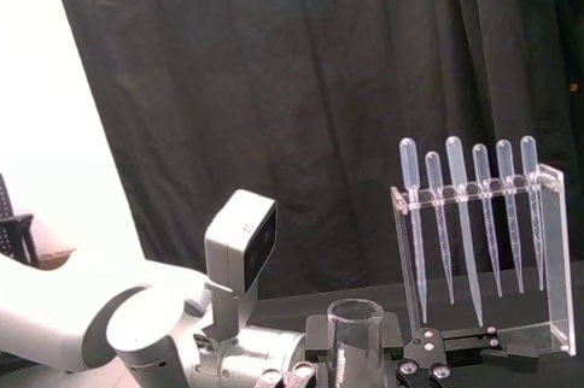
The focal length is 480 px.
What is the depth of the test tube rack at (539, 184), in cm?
46.3
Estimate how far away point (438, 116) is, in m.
1.03
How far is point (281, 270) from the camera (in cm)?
131.3
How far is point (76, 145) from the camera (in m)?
2.31
